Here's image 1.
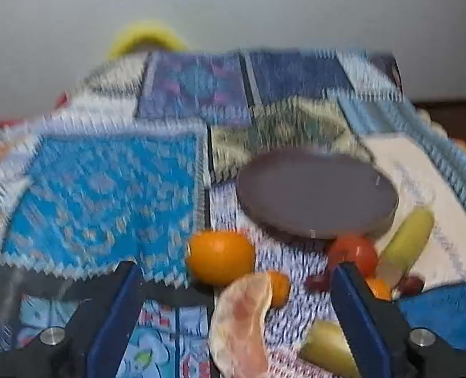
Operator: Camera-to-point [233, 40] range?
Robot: 1.391 m.
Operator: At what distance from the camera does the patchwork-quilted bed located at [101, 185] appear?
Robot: 0.390 m.
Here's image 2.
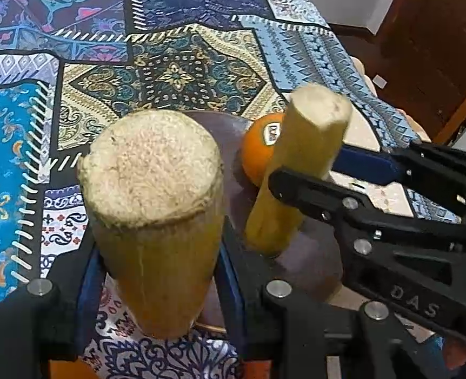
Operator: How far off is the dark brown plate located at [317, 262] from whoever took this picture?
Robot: 0.225 m.
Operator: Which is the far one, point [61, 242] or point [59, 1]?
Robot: Point [59, 1].
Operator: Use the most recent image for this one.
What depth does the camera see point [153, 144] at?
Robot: 0.081 m.
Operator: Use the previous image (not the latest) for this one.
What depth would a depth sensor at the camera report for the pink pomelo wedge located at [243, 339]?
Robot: 0.252 m.
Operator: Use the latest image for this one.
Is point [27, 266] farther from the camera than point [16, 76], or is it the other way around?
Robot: Point [16, 76].
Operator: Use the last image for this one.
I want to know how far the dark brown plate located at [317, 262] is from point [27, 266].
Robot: 0.188 m.
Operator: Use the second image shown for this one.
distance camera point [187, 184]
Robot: 0.077 m.
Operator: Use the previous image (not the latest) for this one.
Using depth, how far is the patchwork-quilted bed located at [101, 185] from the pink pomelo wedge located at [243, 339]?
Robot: 0.243 m.
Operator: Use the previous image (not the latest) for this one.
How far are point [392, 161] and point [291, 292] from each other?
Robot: 0.274 m.
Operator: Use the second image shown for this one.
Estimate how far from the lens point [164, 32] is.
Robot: 0.349 m.
